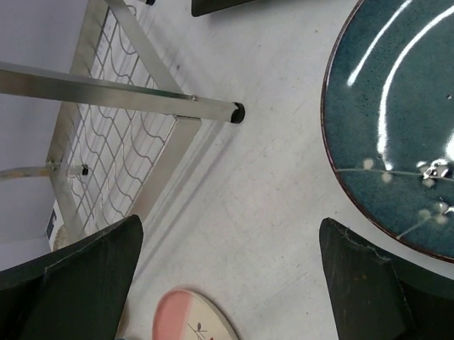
How far does the hand have to reach forward to get level with the dark blue-grey plate at 418,96, in cm? Reply in plain English.
Roughly 11.8 cm ahead of the tips.
left or right of the jaws: the dark blue-grey plate at 418,96
Reply in plain English.
Looks like right.
